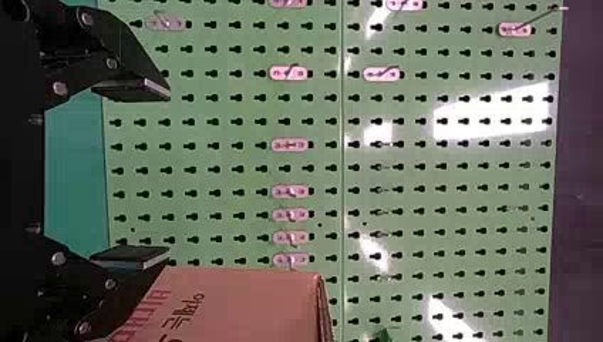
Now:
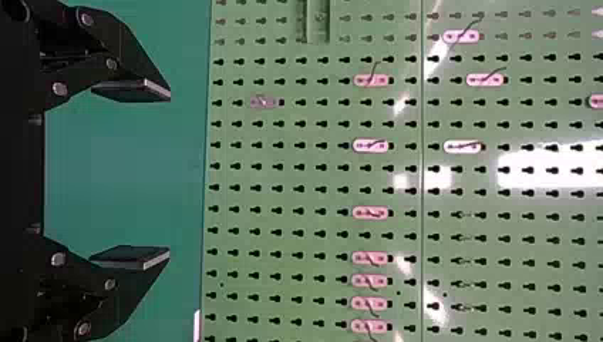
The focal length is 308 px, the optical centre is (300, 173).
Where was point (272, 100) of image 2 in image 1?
[177, 21]
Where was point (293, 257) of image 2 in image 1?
[210, 194]
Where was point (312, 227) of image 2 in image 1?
[229, 163]
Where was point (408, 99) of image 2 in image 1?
[328, 23]
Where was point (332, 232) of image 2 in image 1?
[250, 168]
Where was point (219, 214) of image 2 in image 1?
[124, 153]
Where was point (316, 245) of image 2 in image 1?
[235, 182]
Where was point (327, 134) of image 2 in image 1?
[242, 61]
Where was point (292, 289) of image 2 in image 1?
[209, 228]
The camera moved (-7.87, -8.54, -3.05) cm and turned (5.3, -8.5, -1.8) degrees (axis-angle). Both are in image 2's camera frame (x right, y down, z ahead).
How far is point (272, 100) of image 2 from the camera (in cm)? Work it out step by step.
Same point in image 1: (177, 21)
Lens distortion: small
Without the rotation = (177, 21) rotated by (-5.3, 8.5, 1.8) degrees = (235, 58)
Shift in y = 58 - 100 = -42 px
Pixels from centre = 58 - 173 = -115 px
Depth = (focal length × move down - pixels from centre × move ahead) / shift = (308 × (-8.54) - (-115) × (-3.05)) / (-42) = (-2630.32 - 350.75) / (-42) = -2981.07 / (-42) = 71.0 cm
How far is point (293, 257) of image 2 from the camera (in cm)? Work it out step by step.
Same point in image 1: (210, 194)
Lens distortion: small
Without the rotation = (210, 194) rotated by (-5.3, 8.5, 1.8) degrees = (256, 220)
Shift in x = 256 - 293 = -37 px
Pixels from centre = 256 - 300 = -44 px
Depth = (focal length × move right - pixels from centre × move ahead) / shift = (308 × (-7.87) - (-44) × (-3.05)) / (-37) = (-2423.96 - 134.2) / (-37) = -2558.16 / (-37) = 69.1 cm
